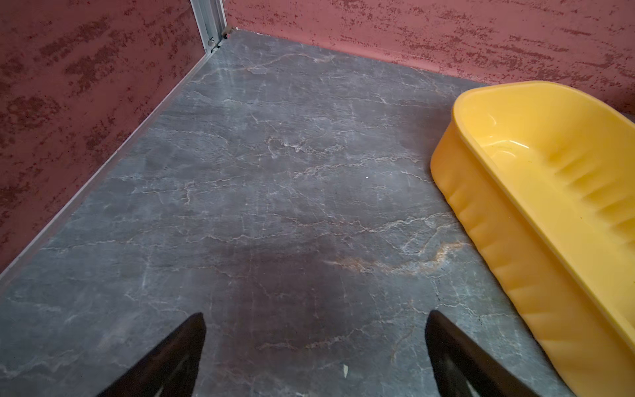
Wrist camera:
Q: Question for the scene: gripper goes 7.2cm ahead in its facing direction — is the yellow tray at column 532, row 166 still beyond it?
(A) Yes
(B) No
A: A
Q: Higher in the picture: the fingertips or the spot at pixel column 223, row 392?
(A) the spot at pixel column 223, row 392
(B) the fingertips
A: B
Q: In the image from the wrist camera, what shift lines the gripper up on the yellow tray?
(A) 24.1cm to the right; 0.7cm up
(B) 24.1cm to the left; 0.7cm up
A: A
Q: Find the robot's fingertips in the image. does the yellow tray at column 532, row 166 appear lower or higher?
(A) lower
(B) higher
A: B
